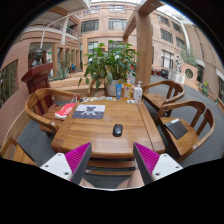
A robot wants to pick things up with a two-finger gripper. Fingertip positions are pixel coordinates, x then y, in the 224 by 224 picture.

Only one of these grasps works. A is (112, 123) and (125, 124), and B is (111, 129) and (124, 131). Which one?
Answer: B

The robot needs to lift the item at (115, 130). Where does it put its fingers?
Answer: [[111, 129], [123, 131]]

